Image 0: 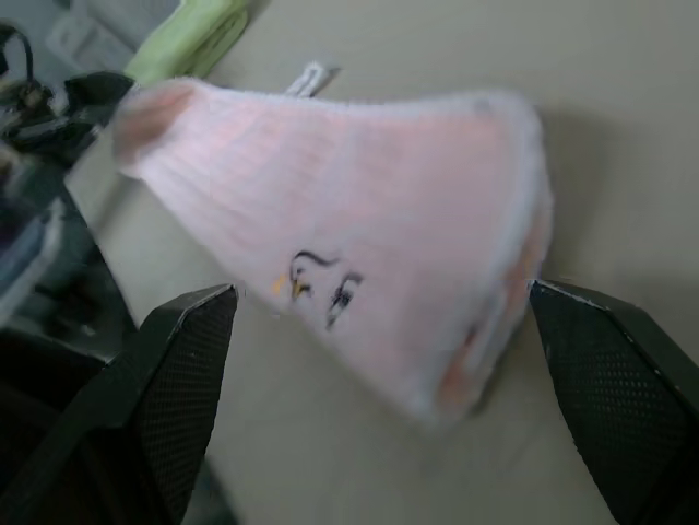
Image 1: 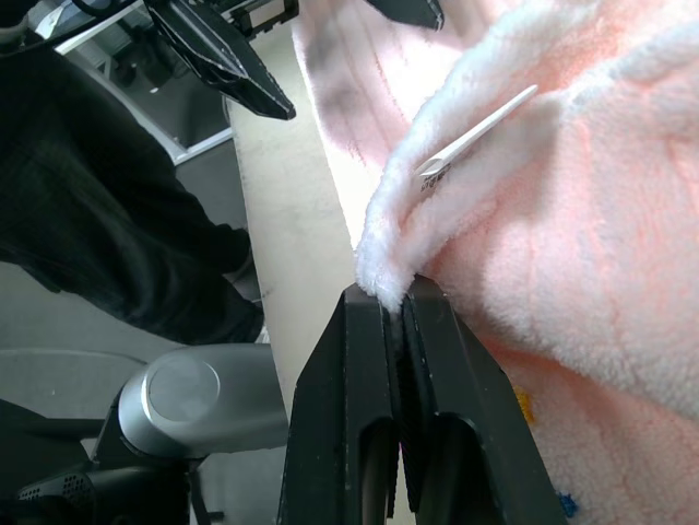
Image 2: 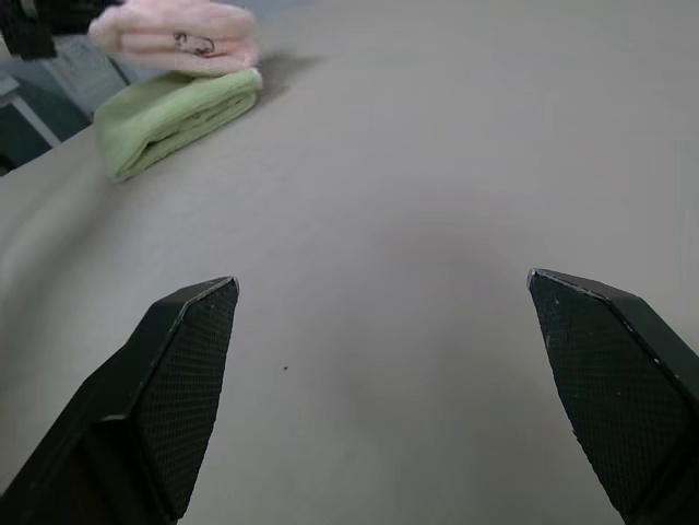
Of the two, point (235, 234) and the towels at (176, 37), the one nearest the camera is point (235, 234).
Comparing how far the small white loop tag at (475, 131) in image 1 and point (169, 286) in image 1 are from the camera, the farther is point (169, 286) in image 1.
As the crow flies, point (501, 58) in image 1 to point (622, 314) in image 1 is 5 centimeters.
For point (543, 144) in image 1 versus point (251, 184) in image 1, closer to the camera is point (543, 144) in image 1.
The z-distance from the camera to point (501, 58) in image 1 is 8 centimeters.
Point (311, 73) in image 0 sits 29 centimeters from the camera.
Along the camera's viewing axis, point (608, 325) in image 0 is 7 centimeters out.
